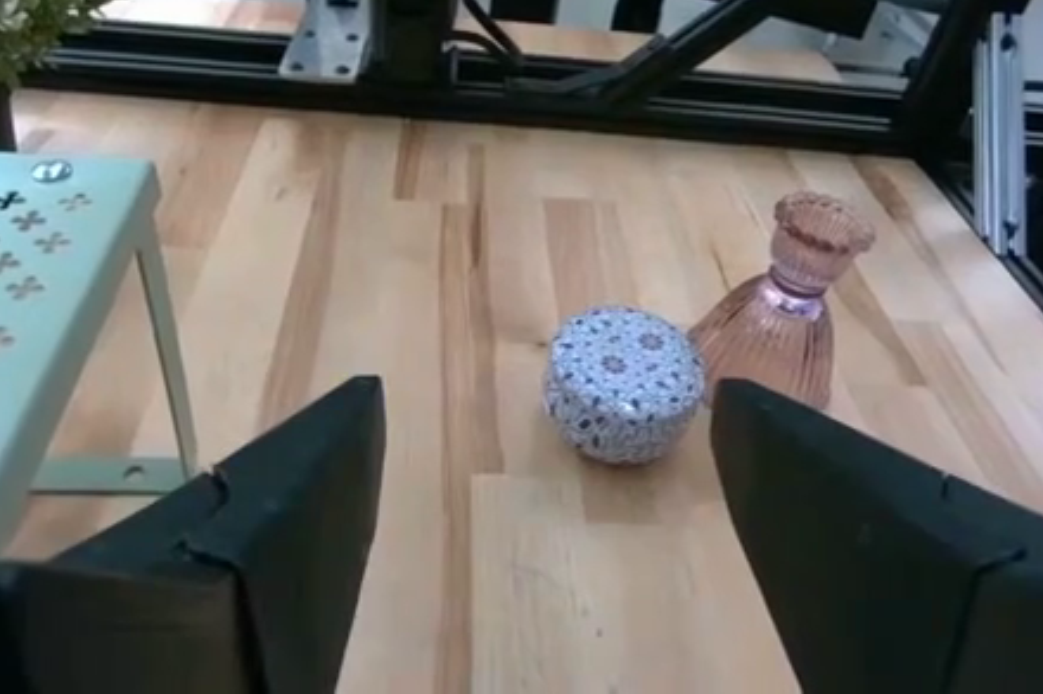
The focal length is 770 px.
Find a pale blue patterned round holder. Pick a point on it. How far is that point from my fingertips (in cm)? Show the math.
Where the fingertips would meet: at (554, 408), depth ≈ 11.0 cm
Pale blue patterned round holder: at (626, 365), depth ≈ 30.1 cm
Forward = object depth - fingertip depth = 30.1 - 11.0 = 19.1 cm
Right of the fingertips ≈ 4.6 cm
Down from the fingertips ≈ 1.7 cm
Total distance = sqrt(forward^2 + right^2 + down^2) = sqrt(19.1^2 + 4.6^2 + 1.7^2) = 19.7 cm
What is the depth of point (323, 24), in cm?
55.8
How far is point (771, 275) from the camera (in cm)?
32.8
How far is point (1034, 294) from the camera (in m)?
0.436
